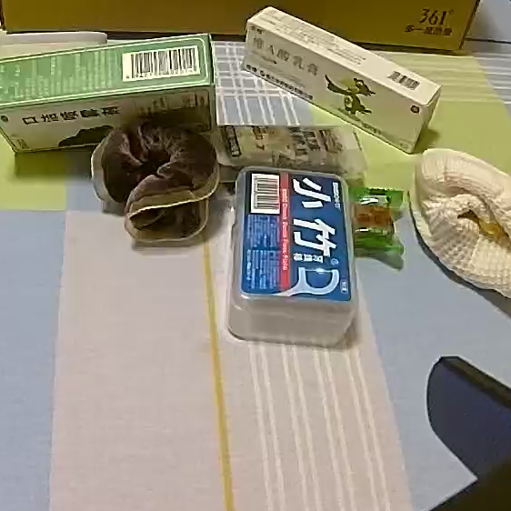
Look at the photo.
Want the green box at [60, 97] closer to the image centre? Push it from which side, left or right?
A) right
B) left
Answer: B
Would lifting the green box at [60, 97] straight up in the picture leave it on the left side of the image?
A) no
B) yes
Answer: B
